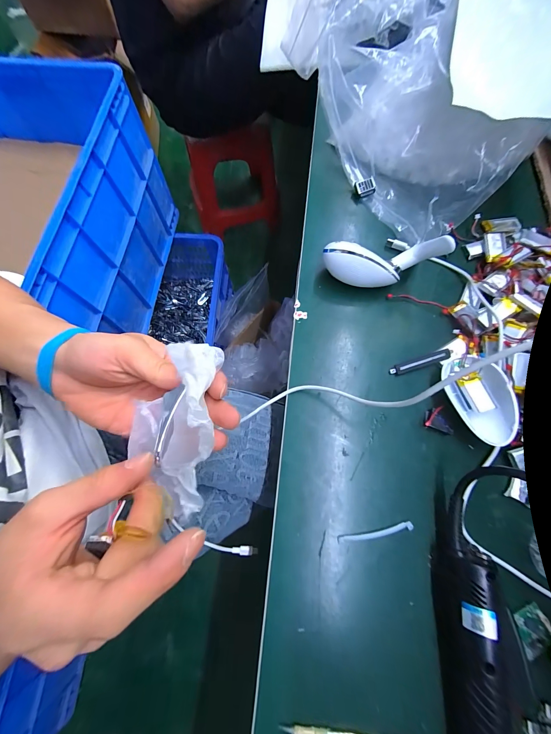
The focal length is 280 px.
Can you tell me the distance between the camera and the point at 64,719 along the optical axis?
2.528 ft

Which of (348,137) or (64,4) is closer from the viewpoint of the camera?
(348,137)

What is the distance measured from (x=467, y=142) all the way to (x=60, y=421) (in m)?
0.546

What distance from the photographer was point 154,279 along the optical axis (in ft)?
2.581

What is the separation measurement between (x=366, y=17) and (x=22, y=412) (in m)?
0.643

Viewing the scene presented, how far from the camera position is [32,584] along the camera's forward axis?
0.427 ft

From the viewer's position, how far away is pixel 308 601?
0.779ft

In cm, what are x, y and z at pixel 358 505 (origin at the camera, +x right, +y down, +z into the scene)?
(7.7, 12.6, 25.3)

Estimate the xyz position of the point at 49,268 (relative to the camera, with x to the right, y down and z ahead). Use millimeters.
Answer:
(-349, -153, 431)

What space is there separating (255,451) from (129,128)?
723 mm

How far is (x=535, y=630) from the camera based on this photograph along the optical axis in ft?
0.718

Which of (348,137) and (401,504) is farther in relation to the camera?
(348,137)

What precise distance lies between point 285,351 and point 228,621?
83.7cm

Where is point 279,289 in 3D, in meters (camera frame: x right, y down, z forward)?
(0.019, -0.323, 1.138)

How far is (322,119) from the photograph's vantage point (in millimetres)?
379

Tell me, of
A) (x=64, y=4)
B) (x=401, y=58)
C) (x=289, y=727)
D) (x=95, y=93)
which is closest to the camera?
(x=289, y=727)

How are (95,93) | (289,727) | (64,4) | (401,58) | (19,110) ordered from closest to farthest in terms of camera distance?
(289,727) < (401,58) < (95,93) < (19,110) < (64,4)

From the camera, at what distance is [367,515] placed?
0.818ft

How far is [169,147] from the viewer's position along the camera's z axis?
129.5 cm

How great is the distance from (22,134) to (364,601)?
111.2 cm

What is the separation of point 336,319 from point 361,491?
178mm

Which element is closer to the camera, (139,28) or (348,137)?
(348,137)

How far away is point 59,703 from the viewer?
0.706m
